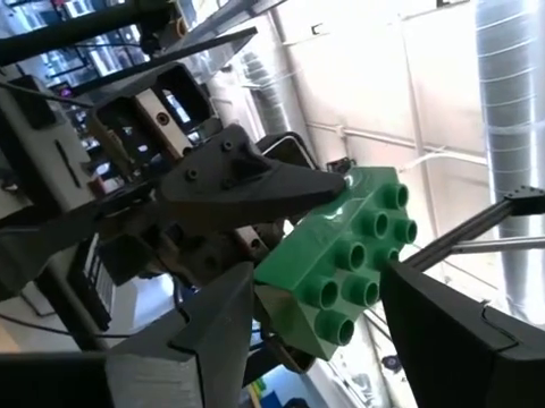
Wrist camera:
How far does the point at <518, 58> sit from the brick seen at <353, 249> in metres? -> 1.927 m
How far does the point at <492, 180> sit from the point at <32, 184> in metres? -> 2.084 m
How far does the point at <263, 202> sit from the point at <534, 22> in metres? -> 1.924 m
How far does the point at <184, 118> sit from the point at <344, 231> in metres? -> 0.117 m
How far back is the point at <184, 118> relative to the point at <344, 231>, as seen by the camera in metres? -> 0.077 m
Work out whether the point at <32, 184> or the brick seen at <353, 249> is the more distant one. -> the point at <32, 184>
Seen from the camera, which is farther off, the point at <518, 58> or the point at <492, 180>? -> the point at <492, 180>
